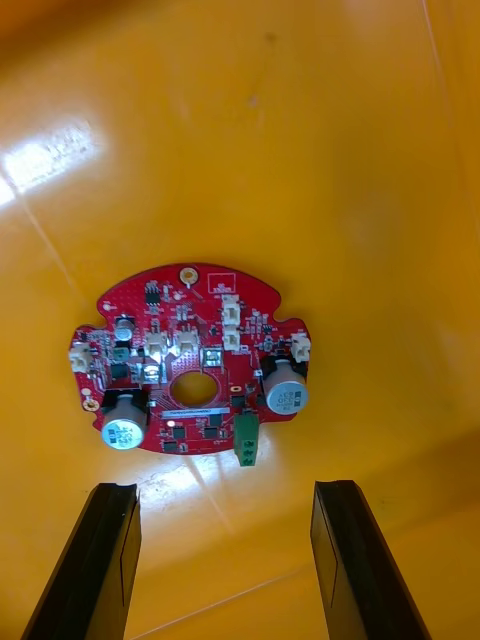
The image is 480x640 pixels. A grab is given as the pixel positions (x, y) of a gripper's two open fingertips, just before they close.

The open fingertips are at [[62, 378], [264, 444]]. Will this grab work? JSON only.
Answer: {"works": true}

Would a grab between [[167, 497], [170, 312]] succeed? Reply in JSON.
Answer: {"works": false, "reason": "finger_hits_object"}

